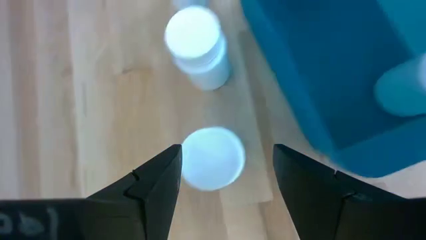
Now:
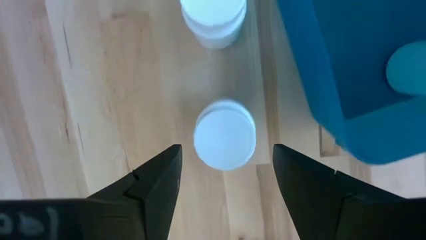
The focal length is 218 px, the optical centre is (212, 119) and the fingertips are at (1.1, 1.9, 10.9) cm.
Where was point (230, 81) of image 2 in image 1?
[226, 119]
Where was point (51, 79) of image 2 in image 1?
[67, 126]
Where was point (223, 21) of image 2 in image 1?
[203, 52]
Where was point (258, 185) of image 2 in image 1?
[263, 226]
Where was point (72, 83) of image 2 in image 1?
[84, 128]
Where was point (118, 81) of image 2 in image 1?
[124, 124]
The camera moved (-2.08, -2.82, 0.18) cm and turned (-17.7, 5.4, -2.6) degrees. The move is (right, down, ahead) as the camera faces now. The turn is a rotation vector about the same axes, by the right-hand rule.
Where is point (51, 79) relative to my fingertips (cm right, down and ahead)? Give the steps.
Same point in image 1: (67, 126)
Lens distortion: small
Corrected for the turn = (67, 126) rotated by (17.7, -5.4, 2.6) degrees = (29, 47)
Shift in y = 47 - 79 = -32 px
Pixels from centre = 47 - 119 = -72 px
Depth = (focal length * move down - pixels from centre * move ahead) / shift = (218 * (-2.82) - (-72) * 0.18) / (-32) = (-614.76 - (-12.96)) / (-32) = -601.8 / (-32) = 18.8 cm
Right of the camera ~ -14.1 cm
Down from the camera ~ -3.5 cm
Offset = (right, down, depth) - fingertips = (-14.1, -3.5, 18.8) - (1.1, 1.9, 10.9) = (-15.2, -5.4, 7.9) cm
Between the fingers? no
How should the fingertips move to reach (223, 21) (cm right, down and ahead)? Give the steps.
Same point in image 1: (203, 52)
Lens distortion: small
Corrected for the turn = (203, 52) rotated by (17.7, -5.4, 2.6) degrees = (184, -34)
Shift in y = -34 - 21 = -55 px
Pixels from centre = -34 - 119 = -153 px
Depth = (focal length * move down - pixels from centre * move ahead) / shift = (218 * (-2.82) - (-153) * 0.18) / (-55) = (-614.76 - (-27.54)) / (-55) = -587.22 / (-55) = 10.7 cm
Right of the camera = (x - centre x) * depth / focal length = (223 - 212) * 10.7 / 218 = 0.5 cm
Down from the camera = (y - centre y) * depth / focal length = (21 - 119) * 10.7 / 218 = -4.8 cm
Offset = (right, down, depth) - fingertips = (0.5, -4.8, 10.7) - (1.1, 1.9, 10.9) = (-0.6, -6.7, -0.2) cm
Between the fingers? no
